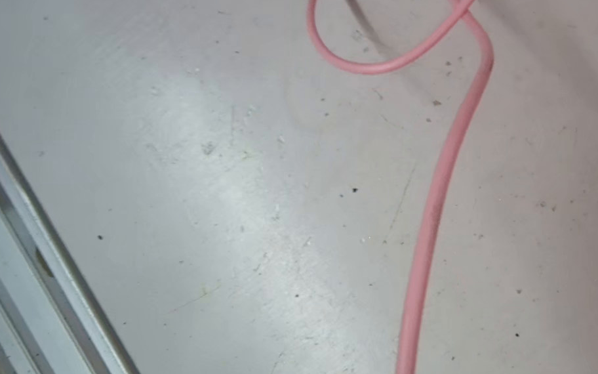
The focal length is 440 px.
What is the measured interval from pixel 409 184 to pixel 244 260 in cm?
10.1

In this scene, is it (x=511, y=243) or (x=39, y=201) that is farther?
(x=39, y=201)

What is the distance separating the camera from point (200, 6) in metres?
0.268

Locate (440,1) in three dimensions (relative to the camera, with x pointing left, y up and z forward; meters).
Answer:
(-0.075, 0.092, 0.225)

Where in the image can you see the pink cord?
(431, 214)

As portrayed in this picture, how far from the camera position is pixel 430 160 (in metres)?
0.227

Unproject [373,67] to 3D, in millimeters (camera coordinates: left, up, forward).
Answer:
(-41, 60, 236)

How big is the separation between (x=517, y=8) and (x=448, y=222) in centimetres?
11.2

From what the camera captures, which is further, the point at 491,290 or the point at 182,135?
the point at 182,135

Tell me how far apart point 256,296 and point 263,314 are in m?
0.010

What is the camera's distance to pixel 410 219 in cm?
23.1

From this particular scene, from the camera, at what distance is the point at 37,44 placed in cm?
29.9

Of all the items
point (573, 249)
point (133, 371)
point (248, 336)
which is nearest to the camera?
point (573, 249)

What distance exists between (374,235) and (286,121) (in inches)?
2.99

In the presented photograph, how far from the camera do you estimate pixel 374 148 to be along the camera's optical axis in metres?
0.237

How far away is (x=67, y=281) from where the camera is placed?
0.295 meters

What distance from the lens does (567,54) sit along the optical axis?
0.204 metres

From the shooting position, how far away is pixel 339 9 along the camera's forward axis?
0.243m
